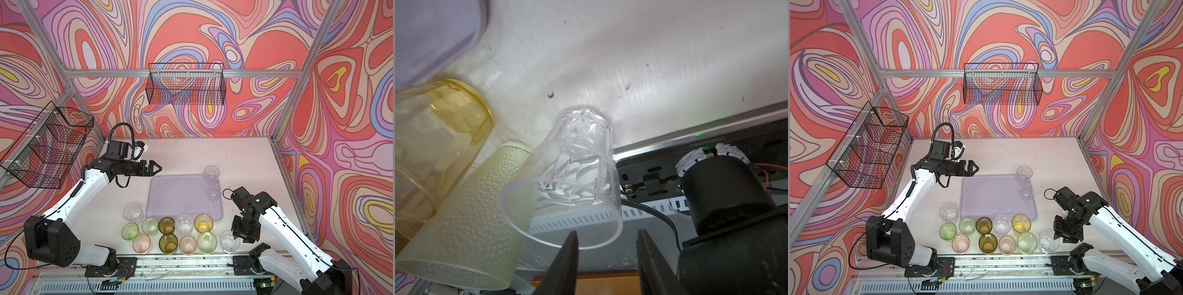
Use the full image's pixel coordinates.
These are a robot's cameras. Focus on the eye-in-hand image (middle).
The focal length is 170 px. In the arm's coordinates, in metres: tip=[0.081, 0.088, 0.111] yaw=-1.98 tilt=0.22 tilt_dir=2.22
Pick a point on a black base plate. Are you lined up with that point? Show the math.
Black base plate: pixel (781, 141)
Going straight down, the gripper lands at: (614, 130)
Error right in the image ≈ 0.154 m
Error up in the image ≈ 0.005 m (as if seen from straight overhead; perspective puts the point's pixel below the landing spot)
Image right, in the arm's axes = (cos(yaw), sin(yaw)) = (cos(-1.98), sin(-1.98)) = (-0.398, -0.917)
Image up, in the arm's axes = (-sin(yaw), cos(yaw)) = (0.917, -0.398)
Move = error right × image right + error up × image up = 0.154 × (-0.398, -0.917) + 0.005 × (0.917, -0.398) = (-0.057, -0.143) m
Target = tip + move = (0.081, 0.088) + (-0.057, -0.143) = (0.024, -0.055) m
Length of the move = √((-0.057)² + (-0.143)²) = 0.154 m
Lined up (within 0.02 m)? 0.154 ≥ 0.02, so no
